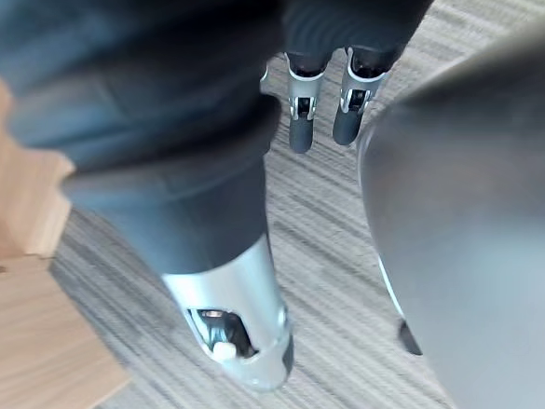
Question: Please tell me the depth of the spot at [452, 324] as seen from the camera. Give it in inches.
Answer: 2.9 in

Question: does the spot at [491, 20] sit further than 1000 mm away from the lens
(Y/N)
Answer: N

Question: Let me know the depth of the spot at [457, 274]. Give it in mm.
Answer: 71 mm

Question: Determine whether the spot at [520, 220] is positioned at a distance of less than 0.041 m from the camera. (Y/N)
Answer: N

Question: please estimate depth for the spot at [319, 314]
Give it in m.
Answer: 0.574 m

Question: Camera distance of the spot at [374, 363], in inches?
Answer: 21.3 in

